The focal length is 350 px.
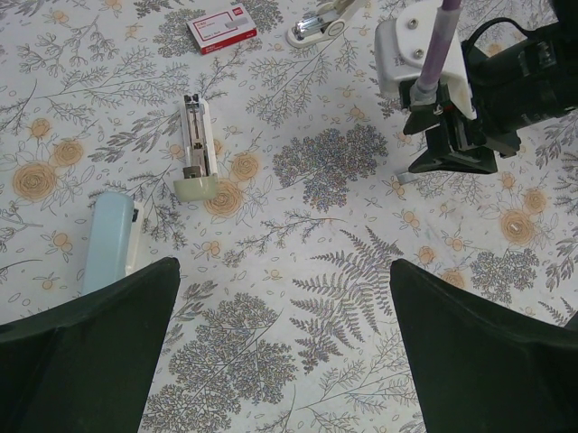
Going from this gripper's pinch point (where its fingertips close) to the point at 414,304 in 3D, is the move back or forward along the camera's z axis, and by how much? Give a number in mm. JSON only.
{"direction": "back", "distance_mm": 26}

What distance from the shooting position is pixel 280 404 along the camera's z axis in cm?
32.3

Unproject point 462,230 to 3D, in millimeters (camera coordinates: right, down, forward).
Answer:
(188, 10, 383)

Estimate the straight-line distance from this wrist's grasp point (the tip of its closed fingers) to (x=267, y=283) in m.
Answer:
0.202

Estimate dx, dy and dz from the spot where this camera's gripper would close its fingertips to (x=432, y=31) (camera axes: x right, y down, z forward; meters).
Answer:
(0.083, -0.125, 0.046)

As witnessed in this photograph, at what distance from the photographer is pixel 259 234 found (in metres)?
0.355

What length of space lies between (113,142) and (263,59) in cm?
18.8

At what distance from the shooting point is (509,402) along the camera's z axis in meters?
0.070

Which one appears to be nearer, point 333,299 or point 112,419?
point 112,419

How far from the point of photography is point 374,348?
34.4 centimetres

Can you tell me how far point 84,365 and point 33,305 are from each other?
0.986 ft

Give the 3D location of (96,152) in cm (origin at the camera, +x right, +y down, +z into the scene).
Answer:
(-19.7, -7.0, 35.3)

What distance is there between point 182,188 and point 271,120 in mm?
174

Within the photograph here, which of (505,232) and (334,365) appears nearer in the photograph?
(334,365)

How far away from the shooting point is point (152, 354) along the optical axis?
12.2cm

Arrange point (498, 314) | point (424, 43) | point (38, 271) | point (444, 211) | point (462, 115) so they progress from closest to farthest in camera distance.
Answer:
point (498, 314) < point (424, 43) < point (462, 115) < point (38, 271) < point (444, 211)

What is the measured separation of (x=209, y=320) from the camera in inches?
13.05

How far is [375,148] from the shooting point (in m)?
0.391

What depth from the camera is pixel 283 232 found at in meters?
0.358

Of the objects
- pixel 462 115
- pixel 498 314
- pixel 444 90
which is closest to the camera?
pixel 498 314

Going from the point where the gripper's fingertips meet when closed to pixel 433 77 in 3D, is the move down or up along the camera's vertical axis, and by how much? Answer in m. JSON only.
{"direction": "up", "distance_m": 0.101}

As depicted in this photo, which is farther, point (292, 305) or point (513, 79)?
point (292, 305)

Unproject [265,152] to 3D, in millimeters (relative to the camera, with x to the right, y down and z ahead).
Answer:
(-28, -73, 374)

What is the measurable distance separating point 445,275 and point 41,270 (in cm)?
39.9

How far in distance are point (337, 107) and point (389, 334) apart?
0.250 metres

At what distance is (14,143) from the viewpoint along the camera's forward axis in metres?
0.345

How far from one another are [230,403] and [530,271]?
343 millimetres
